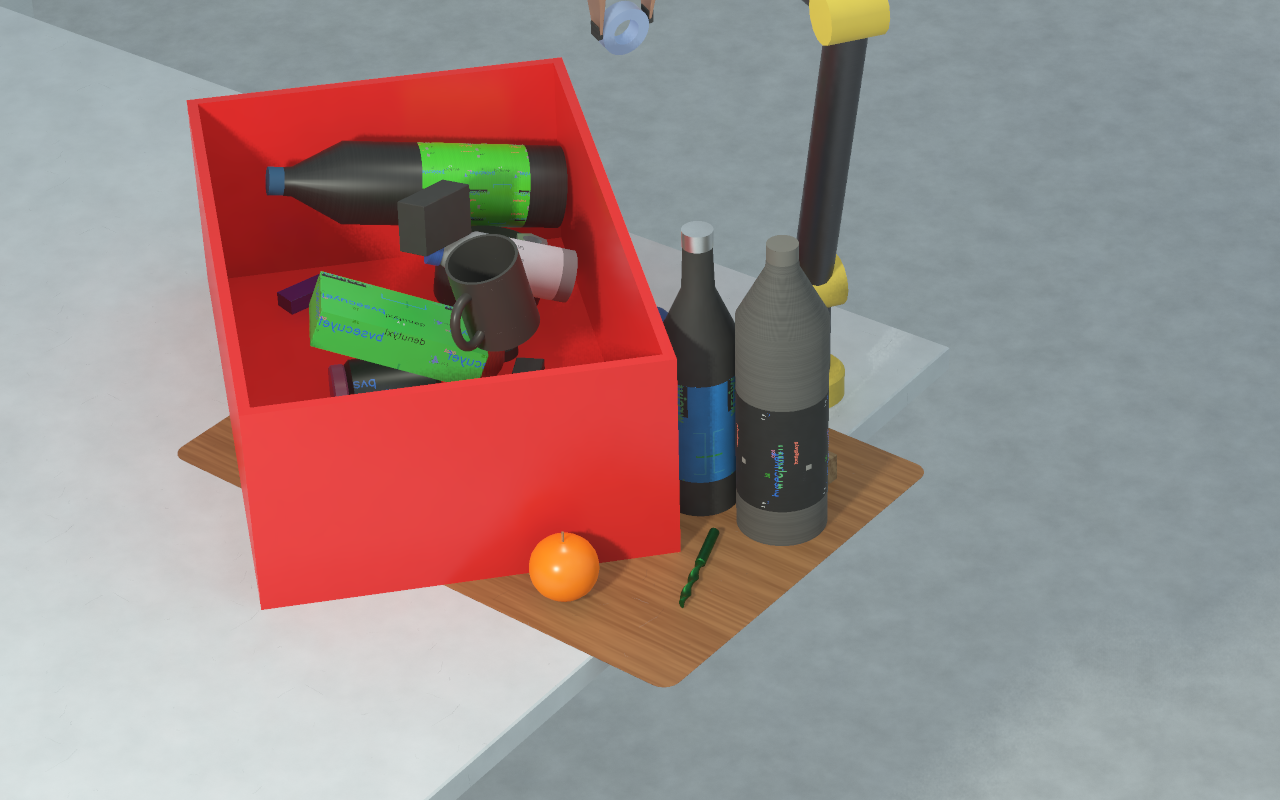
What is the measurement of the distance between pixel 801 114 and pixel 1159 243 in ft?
2.354

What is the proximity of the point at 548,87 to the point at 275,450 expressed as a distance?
687 millimetres

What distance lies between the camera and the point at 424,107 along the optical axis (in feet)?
11.008

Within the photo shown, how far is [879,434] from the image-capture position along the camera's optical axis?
4663 millimetres

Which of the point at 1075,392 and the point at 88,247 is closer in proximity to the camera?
the point at 88,247

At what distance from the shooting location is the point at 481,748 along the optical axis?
109.15 inches

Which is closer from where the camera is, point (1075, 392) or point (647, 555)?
point (647, 555)

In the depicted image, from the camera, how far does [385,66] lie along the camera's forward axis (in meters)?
5.650

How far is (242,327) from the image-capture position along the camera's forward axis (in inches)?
131.56

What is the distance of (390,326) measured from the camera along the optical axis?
10.072 ft

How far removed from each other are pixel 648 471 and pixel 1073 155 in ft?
8.336

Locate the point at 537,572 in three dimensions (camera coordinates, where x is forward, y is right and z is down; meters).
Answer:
(2.915, -0.095, 0.159)

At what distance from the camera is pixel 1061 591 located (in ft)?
14.243

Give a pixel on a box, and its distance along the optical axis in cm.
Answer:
(389, 329), 306.4 cm

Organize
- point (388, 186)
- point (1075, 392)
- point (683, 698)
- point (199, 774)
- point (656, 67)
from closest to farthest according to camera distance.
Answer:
point (199, 774)
point (388, 186)
point (683, 698)
point (1075, 392)
point (656, 67)

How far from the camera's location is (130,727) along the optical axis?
280.7 centimetres

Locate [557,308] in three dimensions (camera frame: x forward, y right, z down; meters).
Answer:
(3.358, -0.088, -0.097)

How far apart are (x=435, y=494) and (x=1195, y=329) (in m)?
2.239
